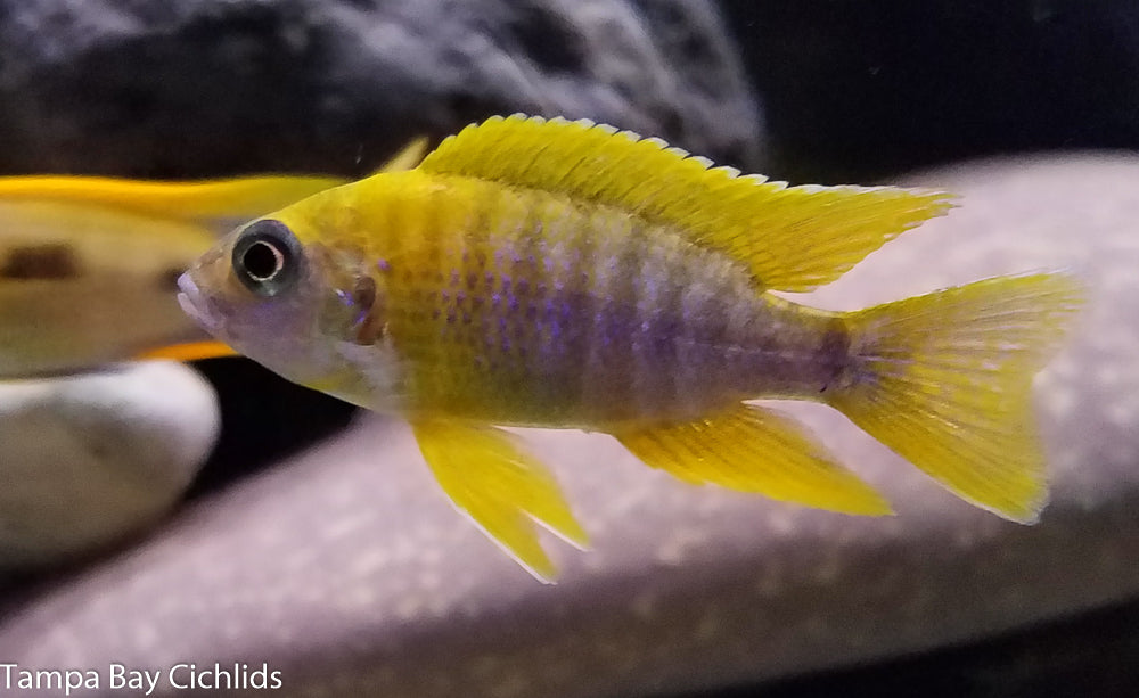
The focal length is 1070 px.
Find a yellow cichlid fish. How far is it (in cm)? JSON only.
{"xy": [630, 320], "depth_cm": 10.7}
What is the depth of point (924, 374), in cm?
10.6
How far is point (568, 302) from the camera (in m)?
0.106
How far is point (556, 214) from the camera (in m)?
0.105
